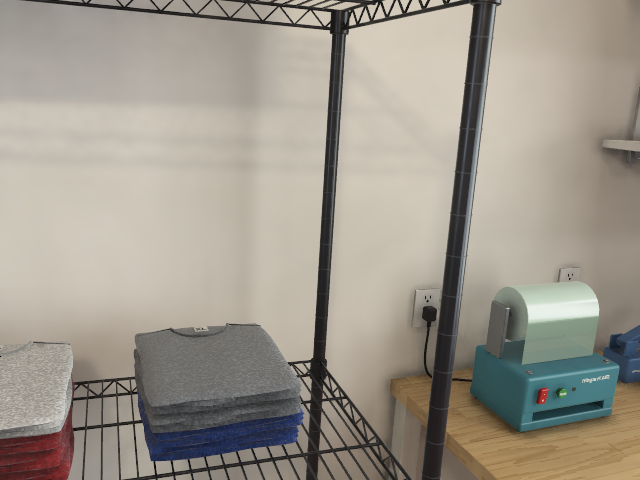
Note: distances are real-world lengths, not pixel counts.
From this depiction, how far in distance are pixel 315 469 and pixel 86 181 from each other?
0.756m

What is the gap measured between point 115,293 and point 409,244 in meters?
0.661

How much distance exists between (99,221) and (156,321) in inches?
9.30

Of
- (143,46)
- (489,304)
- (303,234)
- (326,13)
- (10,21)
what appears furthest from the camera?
(489,304)

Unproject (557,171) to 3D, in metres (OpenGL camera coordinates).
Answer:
(0.602, 0.174, -1.528)

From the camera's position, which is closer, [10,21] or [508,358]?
[10,21]

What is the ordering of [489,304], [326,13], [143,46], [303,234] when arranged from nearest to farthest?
[143,46] < [326,13] < [303,234] < [489,304]

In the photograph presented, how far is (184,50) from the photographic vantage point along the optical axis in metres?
1.129

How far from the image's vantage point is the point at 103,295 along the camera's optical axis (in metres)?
1.183

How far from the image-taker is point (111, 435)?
125.8cm

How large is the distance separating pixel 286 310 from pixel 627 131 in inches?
39.98

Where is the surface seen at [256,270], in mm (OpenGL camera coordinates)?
(-136, -65, -1289)

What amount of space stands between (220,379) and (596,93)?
118.7 cm

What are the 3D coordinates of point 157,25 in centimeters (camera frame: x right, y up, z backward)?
(-29.7, 39.2, -110.2)

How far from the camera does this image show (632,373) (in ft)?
5.012

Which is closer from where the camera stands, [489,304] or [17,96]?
[17,96]

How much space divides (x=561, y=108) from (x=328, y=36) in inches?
25.19

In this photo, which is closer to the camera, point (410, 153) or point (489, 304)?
point (410, 153)

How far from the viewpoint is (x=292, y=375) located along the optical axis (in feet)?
3.097

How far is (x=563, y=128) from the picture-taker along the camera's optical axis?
1.502m

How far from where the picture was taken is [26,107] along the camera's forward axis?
1.056 metres

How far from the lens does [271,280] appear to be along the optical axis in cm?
130.8

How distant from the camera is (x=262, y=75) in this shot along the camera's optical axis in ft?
3.918
